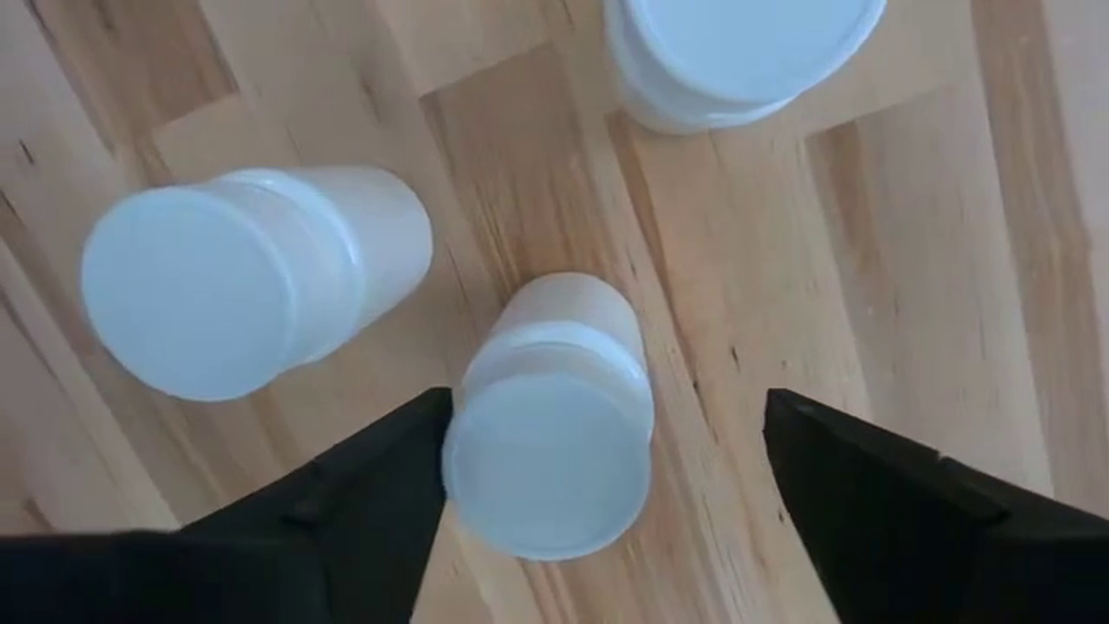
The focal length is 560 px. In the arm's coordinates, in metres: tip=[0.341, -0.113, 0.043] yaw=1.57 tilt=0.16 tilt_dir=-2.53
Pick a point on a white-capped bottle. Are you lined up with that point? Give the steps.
White-capped bottle: pixel (551, 416)
Where the gripper would land: (615, 409)
Gap right in the image: about -0.010 m
Gap up in the image: about 0.006 m
Image right, in the arm's axes = (cos(yaw), sin(yaw)) = (cos(1.57), sin(1.57)) = (0.001, 1.000)
Image up, in the arm's axes = (-sin(yaw), cos(yaw)) = (-1.000, 0.001)
Move = gap right * image right + gap up * image up = -0.010 * (0.001, 1.000) + 0.006 * (-1.000, 0.001) = (-0.006, -0.010) m
Target = tip + move = (0.341, -0.113) + (-0.006, -0.010) = (0.335, -0.123) m
Length of the move = sqrt((-0.006)^2 + (-0.010)^2) = 0.012 m
Lined up (within 0.02 m)? 0.012 < 0.02, so yes
